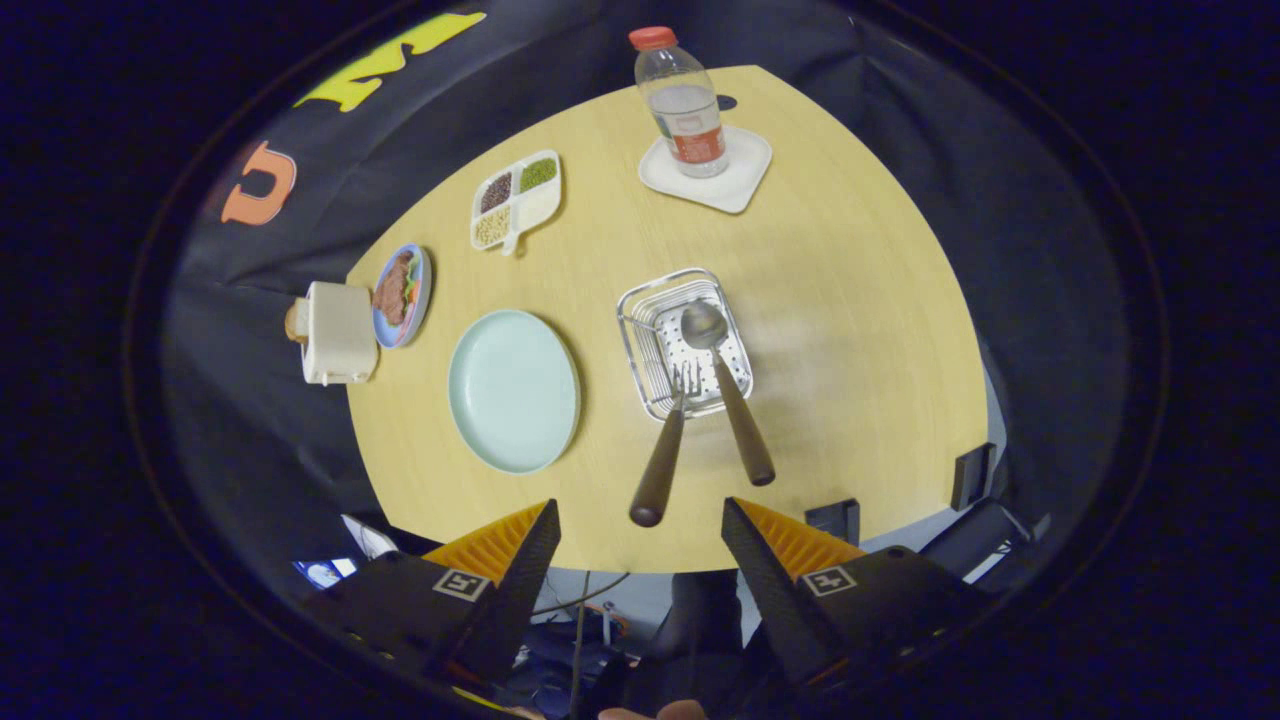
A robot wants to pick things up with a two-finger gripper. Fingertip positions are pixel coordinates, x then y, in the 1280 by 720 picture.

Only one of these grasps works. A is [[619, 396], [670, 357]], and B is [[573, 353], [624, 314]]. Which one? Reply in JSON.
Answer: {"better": "A", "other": "finger_hits_object"}

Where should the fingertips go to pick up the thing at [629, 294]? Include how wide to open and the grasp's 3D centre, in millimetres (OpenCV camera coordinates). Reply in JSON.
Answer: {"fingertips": [[665, 263], [673, 311]], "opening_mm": 49, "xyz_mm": [16, -74, 258]}

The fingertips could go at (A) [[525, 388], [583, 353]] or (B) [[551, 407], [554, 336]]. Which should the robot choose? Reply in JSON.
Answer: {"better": "A", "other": "too_narrow"}

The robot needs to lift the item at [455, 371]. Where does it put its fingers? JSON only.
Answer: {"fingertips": [[524, 386], [582, 352]]}

